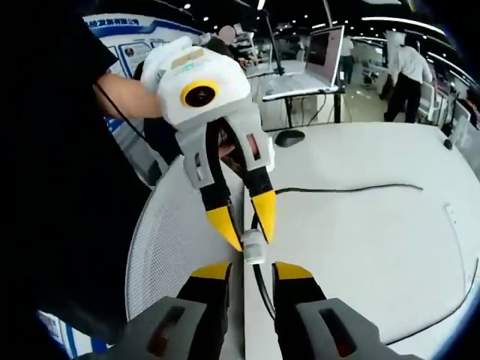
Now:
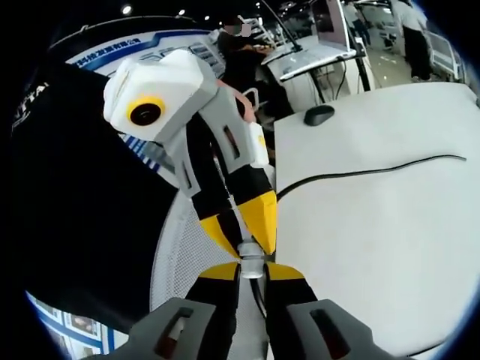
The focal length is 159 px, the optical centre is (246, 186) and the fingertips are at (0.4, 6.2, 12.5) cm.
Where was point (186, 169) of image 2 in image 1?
[200, 162]
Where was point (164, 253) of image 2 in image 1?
[140, 250]
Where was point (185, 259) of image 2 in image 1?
[160, 258]
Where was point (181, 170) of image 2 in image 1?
[193, 162]
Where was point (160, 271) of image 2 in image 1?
[136, 269]
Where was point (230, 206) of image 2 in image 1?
[230, 202]
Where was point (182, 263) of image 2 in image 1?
[157, 262]
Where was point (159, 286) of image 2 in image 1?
[135, 285]
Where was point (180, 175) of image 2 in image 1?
[191, 167]
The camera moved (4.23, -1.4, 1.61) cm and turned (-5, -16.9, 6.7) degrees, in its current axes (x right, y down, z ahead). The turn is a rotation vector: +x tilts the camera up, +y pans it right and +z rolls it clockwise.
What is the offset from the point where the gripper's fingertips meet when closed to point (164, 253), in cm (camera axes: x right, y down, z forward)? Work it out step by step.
Same point in image 1: (140, 250)
Lens distortion: too large to triangulate
Depth by eye ≈ 20.5 cm
Right of the camera ≈ -12.5 cm
Down from the camera ≈ 10.2 cm
Offset = (right, down, depth) - fingertips = (-12.5, 10.2, 20.5) - (0.4, 6.2, 12.5) = (-12.9, 4.0, 8.0) cm
If I closed now, would that point be between the fingertips? no
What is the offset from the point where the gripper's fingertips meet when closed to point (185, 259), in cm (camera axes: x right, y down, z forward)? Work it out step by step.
Same point in image 1: (160, 258)
Lens distortion: too large to triangulate
Depth by eye ≈ 22.0 cm
Right of the camera ≈ -9.6 cm
Down from the camera ≈ 11.4 cm
Offset = (right, down, depth) - fingertips = (-9.6, 11.4, 22.0) - (0.4, 6.2, 12.5) = (-10.0, 5.2, 9.5) cm
If I closed now, would that point be between the fingertips? no
